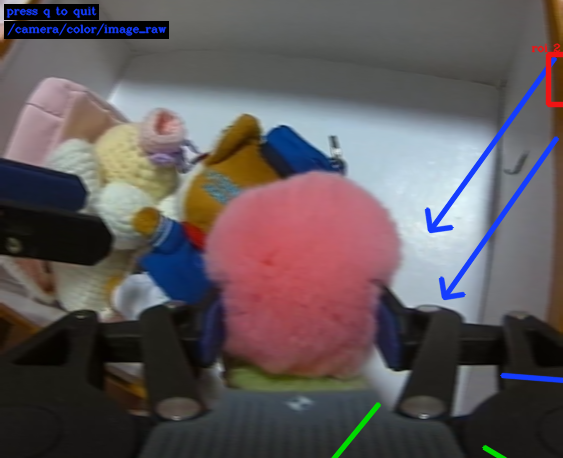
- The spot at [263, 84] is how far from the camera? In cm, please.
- 27.9 cm, roughly.
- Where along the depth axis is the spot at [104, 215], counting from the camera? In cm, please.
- Estimated at 19.2 cm.
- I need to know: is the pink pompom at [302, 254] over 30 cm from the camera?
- no
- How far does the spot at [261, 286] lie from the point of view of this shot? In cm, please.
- It's 11.7 cm away.
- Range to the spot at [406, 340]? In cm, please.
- Maybe 9.6 cm.
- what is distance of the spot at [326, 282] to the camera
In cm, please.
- Estimated at 11.5 cm.
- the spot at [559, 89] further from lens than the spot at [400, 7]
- no
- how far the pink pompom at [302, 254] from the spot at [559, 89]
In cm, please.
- Roughly 11.3 cm in a straight line.
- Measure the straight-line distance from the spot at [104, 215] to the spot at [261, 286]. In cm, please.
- Best guess: 11.3 cm.
